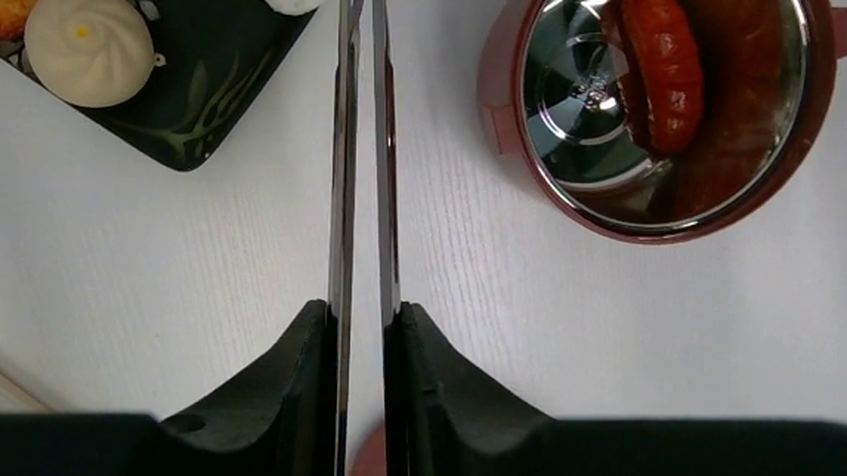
Query: To open up the sideways distance to the red sausage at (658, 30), should the arm shift left or right as seen by the wrist camera?
Result: Left
Query: Turning the picture 90 degrees clockwise into portrait, which half would hold the red sausage, the bottom or top?
Result: Bottom
